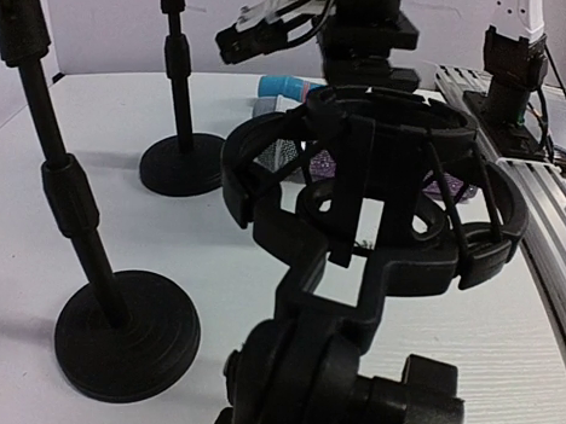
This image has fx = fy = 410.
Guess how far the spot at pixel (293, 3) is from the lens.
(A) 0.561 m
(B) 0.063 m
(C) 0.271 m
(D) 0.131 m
(C)
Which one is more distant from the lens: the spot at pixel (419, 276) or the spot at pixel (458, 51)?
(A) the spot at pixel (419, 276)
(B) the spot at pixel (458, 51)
(B)
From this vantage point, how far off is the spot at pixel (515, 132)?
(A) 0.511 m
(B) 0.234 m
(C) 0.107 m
(A)
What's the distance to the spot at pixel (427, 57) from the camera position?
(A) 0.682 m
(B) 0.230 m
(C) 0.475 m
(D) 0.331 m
(A)
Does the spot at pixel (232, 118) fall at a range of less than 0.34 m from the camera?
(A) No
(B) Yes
(A)
